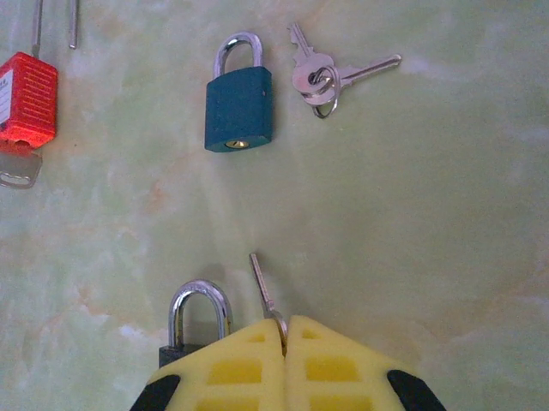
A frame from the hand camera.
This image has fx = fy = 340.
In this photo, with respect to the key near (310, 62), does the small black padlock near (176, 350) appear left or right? Left.
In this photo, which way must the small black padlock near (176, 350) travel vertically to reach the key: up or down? Up.
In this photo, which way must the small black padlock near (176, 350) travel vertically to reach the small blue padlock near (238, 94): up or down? Up.
